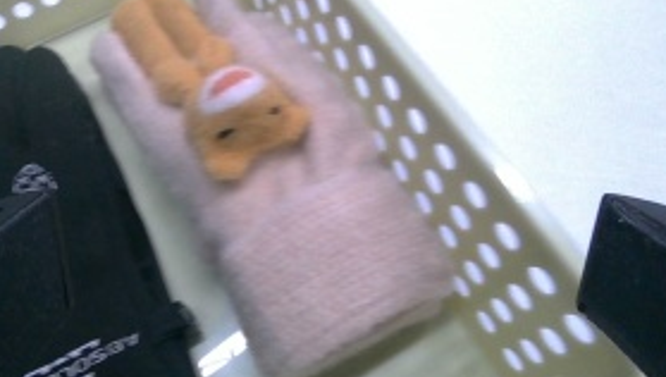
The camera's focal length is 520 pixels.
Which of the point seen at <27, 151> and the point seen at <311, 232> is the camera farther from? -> point seen at <27, 151>
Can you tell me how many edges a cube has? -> Twelve edges
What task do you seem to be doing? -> I seem to be picking up or placing soft items in a basket.
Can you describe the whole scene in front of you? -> I'm looking down into a pale plastic basket with perforated sides, resting on a white surface. Inside are a fuzzy pink fabric item with an orange plush animal on it and a black item with light lettering. My dark gripper fingers show at the left and right edges, and the picture is a bit blurry.
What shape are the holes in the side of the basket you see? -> The holes are rounded ovals.
